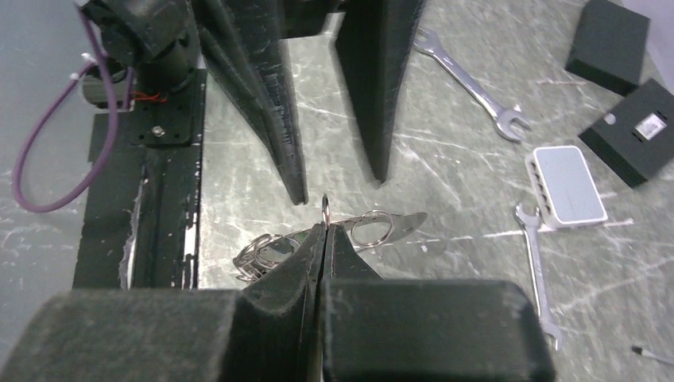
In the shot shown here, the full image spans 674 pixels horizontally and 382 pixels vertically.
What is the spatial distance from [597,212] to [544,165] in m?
0.083

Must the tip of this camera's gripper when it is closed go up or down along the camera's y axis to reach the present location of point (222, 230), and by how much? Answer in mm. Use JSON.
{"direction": "down", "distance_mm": 27}

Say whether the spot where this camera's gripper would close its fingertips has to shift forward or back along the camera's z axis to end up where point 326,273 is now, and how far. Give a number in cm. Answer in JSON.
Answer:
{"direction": "back", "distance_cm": 5.9}

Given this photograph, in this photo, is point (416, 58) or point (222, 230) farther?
point (416, 58)

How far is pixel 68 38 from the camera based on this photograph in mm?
456

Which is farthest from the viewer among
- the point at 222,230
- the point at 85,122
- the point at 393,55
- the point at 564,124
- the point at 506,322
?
the point at 564,124

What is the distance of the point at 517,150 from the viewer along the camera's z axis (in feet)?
1.538

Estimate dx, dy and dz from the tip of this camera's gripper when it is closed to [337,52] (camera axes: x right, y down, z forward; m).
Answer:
(0.003, -0.080, 0.006)

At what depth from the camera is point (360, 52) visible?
0.449 ft

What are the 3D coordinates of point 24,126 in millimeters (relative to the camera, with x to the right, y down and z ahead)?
(-379, -75, 405)

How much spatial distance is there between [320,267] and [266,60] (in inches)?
2.64

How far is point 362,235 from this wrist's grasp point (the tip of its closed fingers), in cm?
25.7

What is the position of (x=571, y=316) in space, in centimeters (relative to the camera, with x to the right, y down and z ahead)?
(26.3, 14.6, 39.2)

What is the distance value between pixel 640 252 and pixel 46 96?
0.768 metres

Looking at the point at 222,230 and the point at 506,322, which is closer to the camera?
the point at 506,322

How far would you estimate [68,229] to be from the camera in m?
0.367

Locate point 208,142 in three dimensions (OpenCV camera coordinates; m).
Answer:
(-0.167, -0.058, 0.426)

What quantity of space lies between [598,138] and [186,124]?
54.3 cm

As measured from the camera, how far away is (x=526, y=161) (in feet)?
1.512

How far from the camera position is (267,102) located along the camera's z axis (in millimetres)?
117

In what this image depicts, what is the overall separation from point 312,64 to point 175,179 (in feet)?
0.790

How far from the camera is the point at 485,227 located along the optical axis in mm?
422

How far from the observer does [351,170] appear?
43.1 centimetres

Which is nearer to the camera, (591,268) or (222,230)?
(222,230)

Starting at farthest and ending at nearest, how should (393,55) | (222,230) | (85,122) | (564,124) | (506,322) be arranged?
(564,124)
(85,122)
(222,230)
(393,55)
(506,322)

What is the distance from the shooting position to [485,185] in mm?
443

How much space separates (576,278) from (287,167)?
0.426 meters
